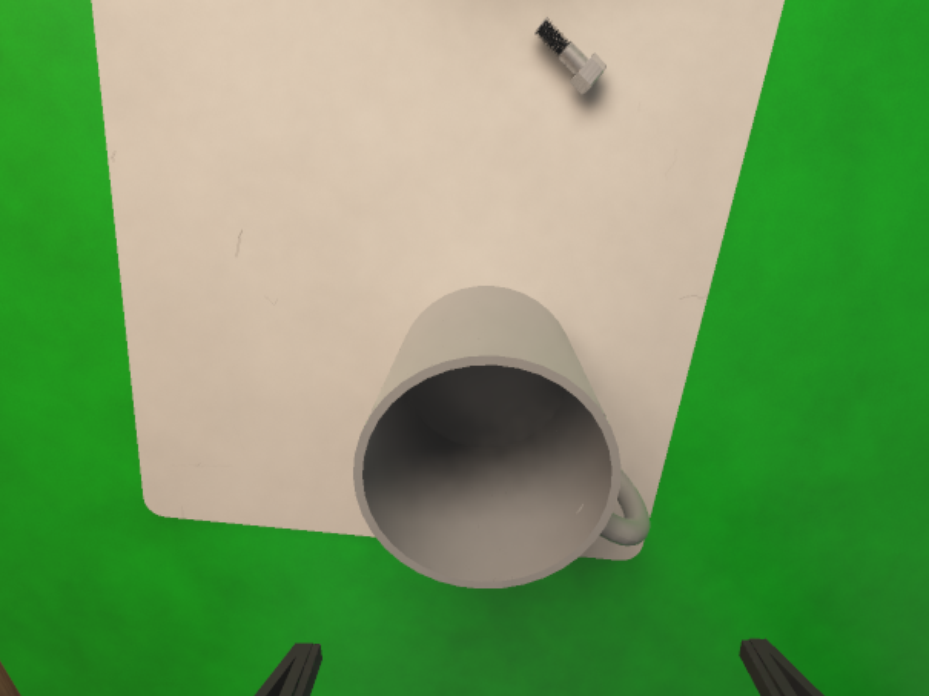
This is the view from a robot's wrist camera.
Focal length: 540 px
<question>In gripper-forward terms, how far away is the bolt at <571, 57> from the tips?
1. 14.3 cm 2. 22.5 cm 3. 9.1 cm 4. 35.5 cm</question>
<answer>1</answer>
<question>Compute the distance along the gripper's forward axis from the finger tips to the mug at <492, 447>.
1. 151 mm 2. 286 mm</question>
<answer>1</answer>
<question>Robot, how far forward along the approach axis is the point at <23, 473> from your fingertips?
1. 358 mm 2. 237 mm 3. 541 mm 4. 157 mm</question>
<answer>4</answer>
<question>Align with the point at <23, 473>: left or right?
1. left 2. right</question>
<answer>1</answer>
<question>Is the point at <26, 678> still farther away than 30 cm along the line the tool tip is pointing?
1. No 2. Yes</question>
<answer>1</answer>
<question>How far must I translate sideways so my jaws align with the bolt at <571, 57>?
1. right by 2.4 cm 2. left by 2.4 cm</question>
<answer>1</answer>
